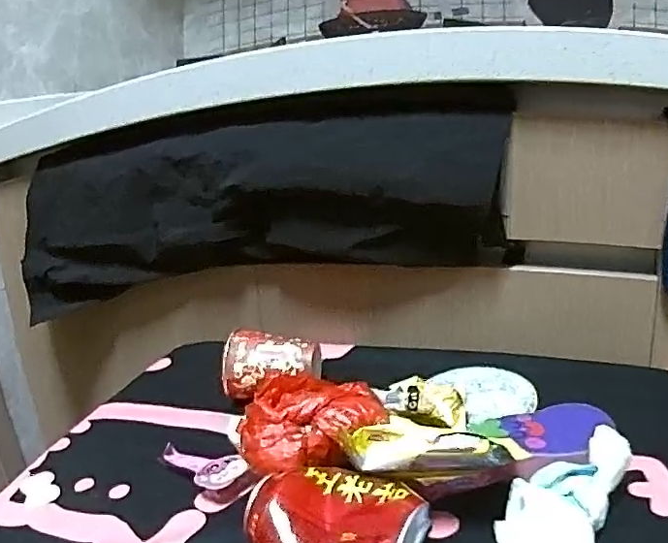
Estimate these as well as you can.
Between the white tissue seen at column 557, row 523 and the red wrapper seen at column 305, row 416, the more distant from the lens is the red wrapper.
Seen from the camera, of the crushed red can seen at column 336, row 537 and the black cloth seen at column 267, row 193 the further one is the black cloth.
In the real scene, the point at column 26, row 395 and the crushed red can seen at column 336, row 537 are separated by 82 centimetres, point to point.
Comparing how far the point at column 274, row 363 and the point at column 208, row 47 are from the camera, the farther is the point at column 208, row 47.
Measured from the camera, the farther of the point at column 369, row 535 and the point at column 645, row 492 is the point at column 645, row 492.
In this image, the depth of the point at column 403, row 161 is roughly 57 centimetres.
The z-distance from the camera to the point at column 26, row 395 is 93 centimetres.
In camera coordinates, the point at column 72, row 134 has a depth of 74 centimetres.
